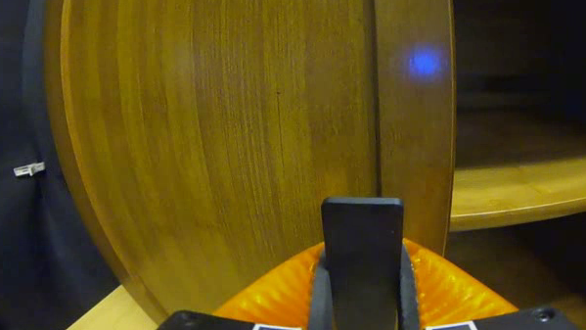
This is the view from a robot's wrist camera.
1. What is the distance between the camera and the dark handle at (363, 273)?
That's 0.121 meters.
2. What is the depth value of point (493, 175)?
0.197 meters from the camera.
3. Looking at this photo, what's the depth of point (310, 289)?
The depth is 0.113 meters.
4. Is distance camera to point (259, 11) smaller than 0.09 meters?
no
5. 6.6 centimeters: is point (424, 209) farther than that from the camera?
yes
